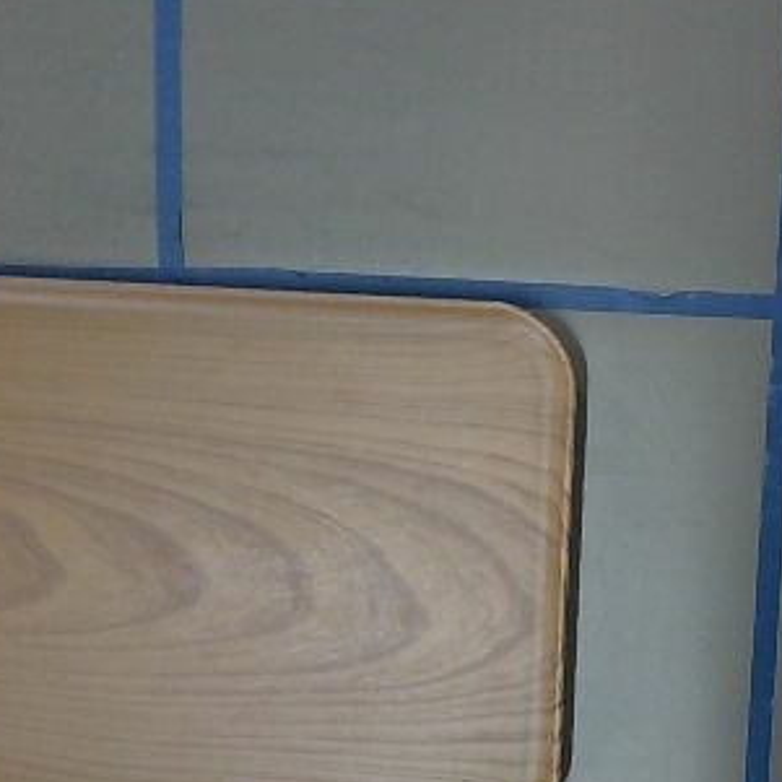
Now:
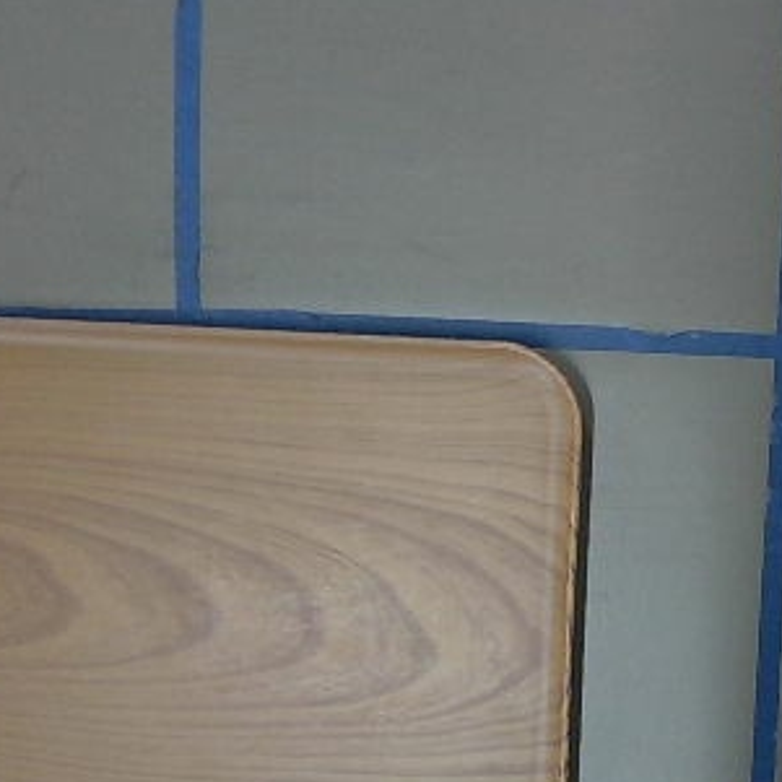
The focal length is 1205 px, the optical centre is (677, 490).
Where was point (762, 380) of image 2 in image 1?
[760, 341]
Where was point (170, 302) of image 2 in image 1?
[152, 260]
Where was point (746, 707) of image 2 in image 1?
[743, 675]
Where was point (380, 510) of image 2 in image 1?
[370, 474]
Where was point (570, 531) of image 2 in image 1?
[563, 495]
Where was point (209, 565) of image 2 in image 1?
[195, 529]
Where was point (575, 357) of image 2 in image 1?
[569, 317]
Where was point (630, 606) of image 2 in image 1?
[624, 572]
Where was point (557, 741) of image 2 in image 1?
[550, 709]
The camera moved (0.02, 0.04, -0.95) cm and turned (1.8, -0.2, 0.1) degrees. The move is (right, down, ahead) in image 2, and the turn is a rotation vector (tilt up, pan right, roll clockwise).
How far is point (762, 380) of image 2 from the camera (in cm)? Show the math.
In image 1: (760, 341)
Lens distortion: small
With the camera's turn undone = (760, 341) rotated by (-1.8, 0.2, -0.1) degrees = (764, 379)
Parallax in x = 764 - 762 = 2 px, too small to triangulate
Depth: about 49.2 cm
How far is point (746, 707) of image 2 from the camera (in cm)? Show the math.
In image 1: (743, 675)
Lens distortion: small
With the camera's turn undone = (743, 675) rotated by (-1.8, 0.2, -0.1) degrees = (748, 714)
Parallax in y = 714 - 707 = 7 px, too small to triangulate
Depth: about 50.5 cm
